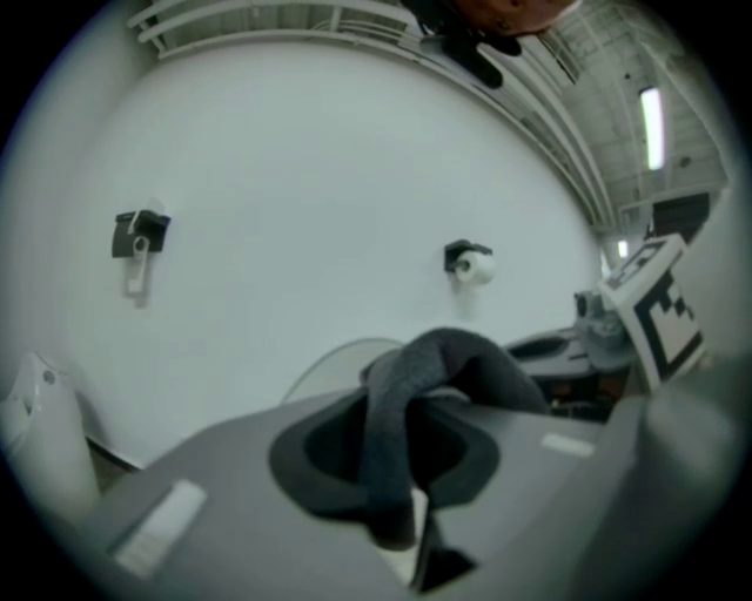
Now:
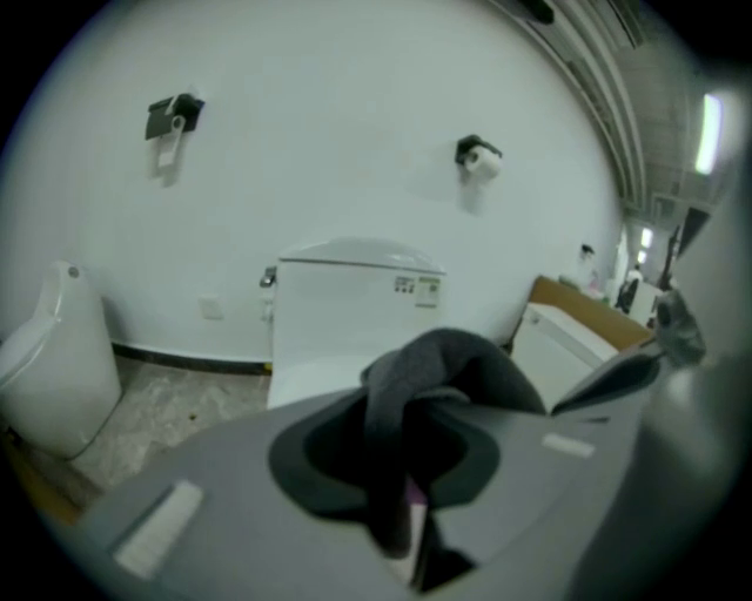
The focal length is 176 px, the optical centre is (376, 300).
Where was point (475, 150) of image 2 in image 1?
[465, 257]
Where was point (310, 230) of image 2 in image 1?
[293, 377]
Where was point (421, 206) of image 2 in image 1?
[414, 329]
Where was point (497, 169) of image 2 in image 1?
[491, 274]
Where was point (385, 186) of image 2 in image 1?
[373, 317]
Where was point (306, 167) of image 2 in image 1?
[281, 306]
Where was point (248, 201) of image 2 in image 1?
[221, 345]
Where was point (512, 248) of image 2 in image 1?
[513, 336]
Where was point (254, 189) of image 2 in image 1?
[226, 332]
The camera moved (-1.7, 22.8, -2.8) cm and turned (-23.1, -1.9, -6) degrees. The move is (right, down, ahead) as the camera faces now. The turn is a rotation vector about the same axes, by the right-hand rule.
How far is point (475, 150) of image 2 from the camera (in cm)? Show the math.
Match in image 1: (465, 257)
Lens distortion: too large to triangulate
Estimated depth ~ 47.3 cm
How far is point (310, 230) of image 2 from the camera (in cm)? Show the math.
Match in image 1: (293, 377)
Lens distortion: too large to triangulate
Estimated depth ~ 53.6 cm
